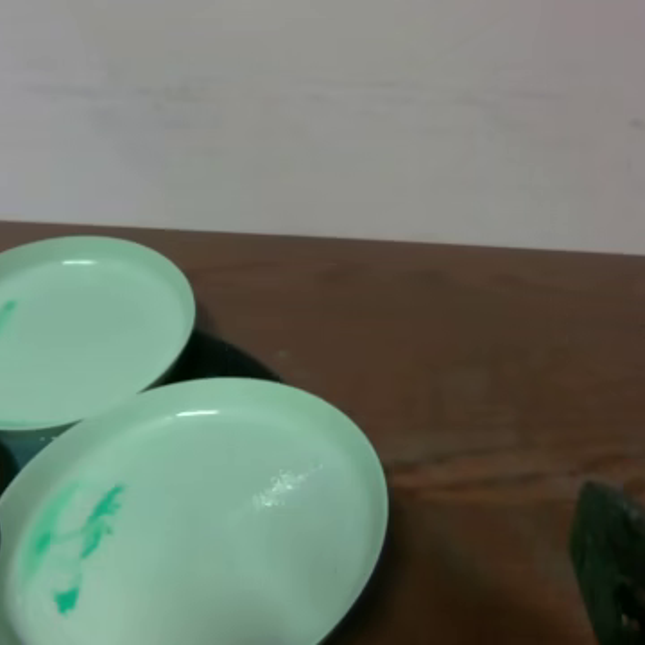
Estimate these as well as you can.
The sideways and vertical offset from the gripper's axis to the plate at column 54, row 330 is 15.6 centimeters left and 10.4 centimeters down.
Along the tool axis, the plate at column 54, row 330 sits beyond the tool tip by 29.3 centimeters.
